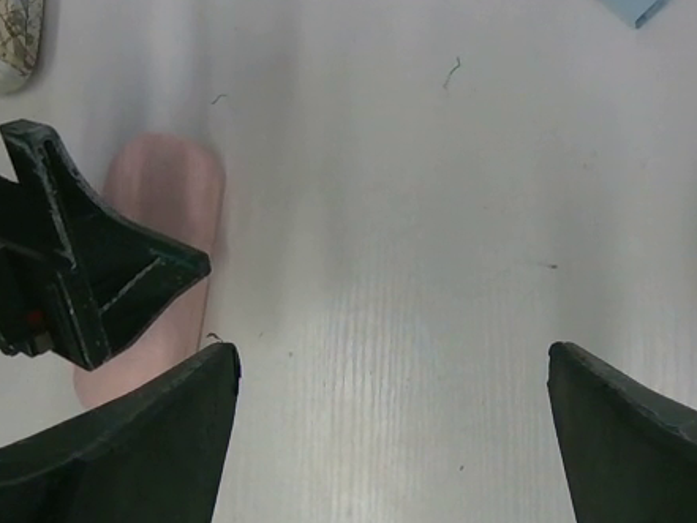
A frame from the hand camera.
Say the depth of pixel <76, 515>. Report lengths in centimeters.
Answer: ~7.6 cm
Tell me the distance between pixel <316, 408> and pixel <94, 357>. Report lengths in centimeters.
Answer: ~11.6 cm
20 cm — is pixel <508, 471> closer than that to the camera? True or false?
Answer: false
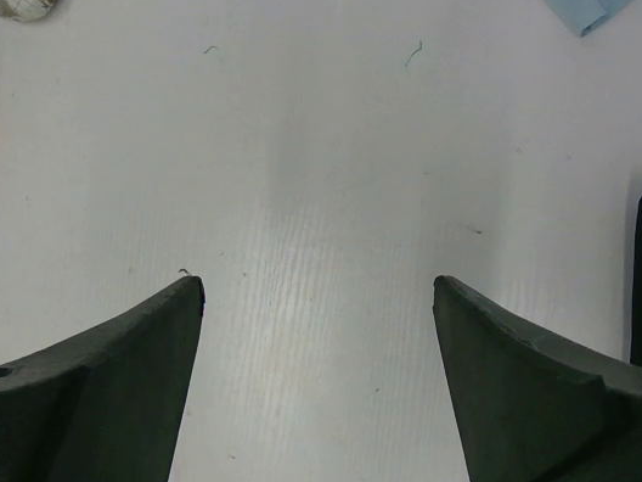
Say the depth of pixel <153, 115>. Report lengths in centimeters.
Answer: ~32.2 cm
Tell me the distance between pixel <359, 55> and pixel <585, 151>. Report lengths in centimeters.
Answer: ~14.0 cm
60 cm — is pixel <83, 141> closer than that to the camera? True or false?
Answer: true
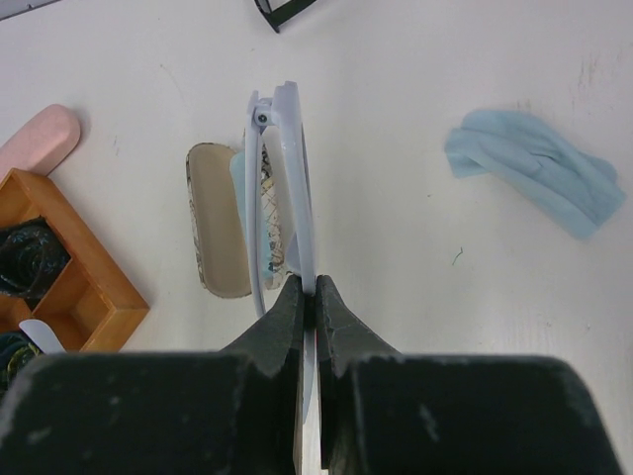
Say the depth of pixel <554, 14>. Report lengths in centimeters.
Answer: ~32.6 cm
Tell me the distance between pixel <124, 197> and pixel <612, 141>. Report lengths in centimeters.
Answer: ~49.7 cm
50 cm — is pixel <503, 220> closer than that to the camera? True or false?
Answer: true
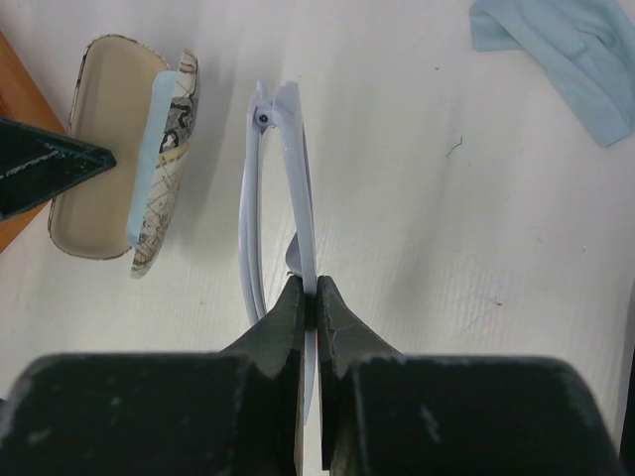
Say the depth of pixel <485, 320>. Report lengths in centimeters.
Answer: ~26.3 cm
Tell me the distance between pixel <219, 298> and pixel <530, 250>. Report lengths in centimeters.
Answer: ~23.5 cm
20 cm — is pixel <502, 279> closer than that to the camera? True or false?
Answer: false
